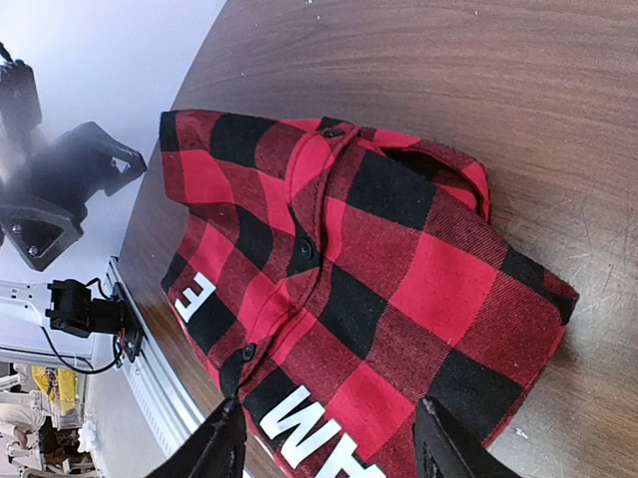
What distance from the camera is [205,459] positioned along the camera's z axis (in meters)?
0.060

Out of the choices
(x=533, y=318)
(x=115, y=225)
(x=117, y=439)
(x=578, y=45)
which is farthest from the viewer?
(x=115, y=225)

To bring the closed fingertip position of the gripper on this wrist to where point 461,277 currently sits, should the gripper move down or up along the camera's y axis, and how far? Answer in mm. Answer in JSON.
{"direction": "up", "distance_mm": 37}

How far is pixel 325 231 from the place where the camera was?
178 millimetres

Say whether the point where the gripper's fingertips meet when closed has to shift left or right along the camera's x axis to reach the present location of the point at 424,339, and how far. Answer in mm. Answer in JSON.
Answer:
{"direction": "right", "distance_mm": 45}

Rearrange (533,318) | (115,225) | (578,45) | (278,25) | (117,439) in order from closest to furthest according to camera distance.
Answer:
(533,318), (578,45), (278,25), (117,439), (115,225)

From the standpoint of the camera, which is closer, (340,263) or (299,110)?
(340,263)

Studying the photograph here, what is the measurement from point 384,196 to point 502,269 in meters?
0.064

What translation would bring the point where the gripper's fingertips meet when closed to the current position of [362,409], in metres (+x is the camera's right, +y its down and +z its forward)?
(0.018, 0.033, 0.064)

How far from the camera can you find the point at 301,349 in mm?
190

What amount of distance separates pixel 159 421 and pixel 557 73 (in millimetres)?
589

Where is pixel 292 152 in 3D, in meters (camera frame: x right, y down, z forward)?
(-0.016, -0.044, 0.174)

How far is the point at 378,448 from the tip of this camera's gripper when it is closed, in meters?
0.074

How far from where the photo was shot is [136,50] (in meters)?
0.578

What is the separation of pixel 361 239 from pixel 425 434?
10.1cm

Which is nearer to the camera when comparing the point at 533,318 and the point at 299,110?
the point at 533,318

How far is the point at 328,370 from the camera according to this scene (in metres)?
0.175

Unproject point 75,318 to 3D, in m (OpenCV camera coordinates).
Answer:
(-0.400, 0.130, 0.431)

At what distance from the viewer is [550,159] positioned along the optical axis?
0.169 m

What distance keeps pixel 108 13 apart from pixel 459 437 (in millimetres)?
841

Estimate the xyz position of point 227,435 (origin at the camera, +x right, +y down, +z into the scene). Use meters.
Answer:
(-0.025, 0.052, 0.075)

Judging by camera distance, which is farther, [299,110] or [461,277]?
[299,110]

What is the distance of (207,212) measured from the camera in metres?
0.253

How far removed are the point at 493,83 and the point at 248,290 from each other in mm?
227

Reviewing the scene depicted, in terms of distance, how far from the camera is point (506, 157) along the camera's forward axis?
18.8cm

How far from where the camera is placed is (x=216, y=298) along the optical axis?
24.3 cm

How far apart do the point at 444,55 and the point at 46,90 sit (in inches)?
27.84
